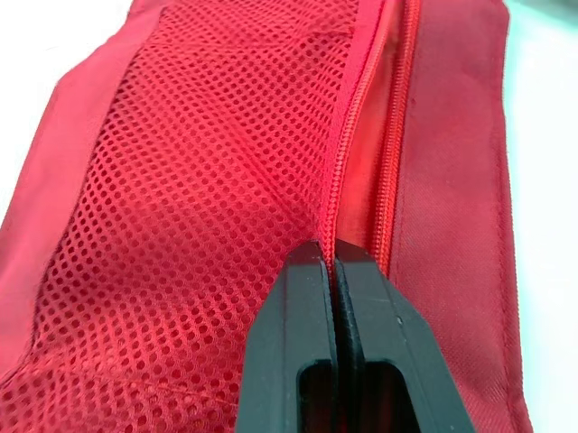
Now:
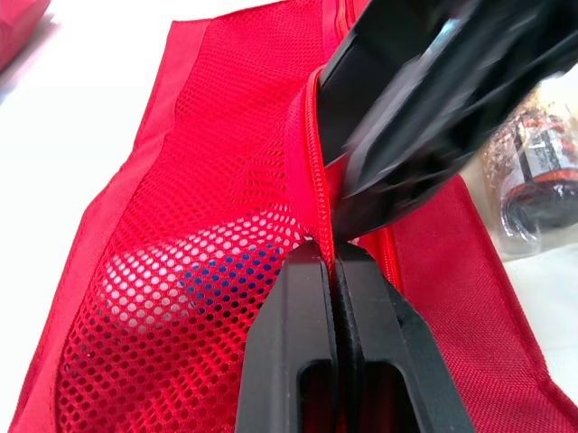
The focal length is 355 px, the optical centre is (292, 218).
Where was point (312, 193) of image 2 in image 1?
moved
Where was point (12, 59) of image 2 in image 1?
out of view
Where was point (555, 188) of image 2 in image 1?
out of view
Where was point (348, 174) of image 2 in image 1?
moved
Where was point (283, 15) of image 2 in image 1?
out of view
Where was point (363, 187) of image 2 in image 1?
moved
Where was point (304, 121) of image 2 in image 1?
moved
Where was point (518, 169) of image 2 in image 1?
out of view
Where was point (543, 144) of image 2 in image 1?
out of view
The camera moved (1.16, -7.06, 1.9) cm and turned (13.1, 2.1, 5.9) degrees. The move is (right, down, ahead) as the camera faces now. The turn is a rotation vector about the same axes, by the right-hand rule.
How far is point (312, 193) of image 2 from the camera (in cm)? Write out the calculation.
Match in image 1: it moved, so can't triangulate
Estimated depth ≈ 9.2 cm
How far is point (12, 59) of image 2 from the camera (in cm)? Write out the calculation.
Match in image 1: out of view, so can't triangulate
Estimated depth ≈ 33.1 cm
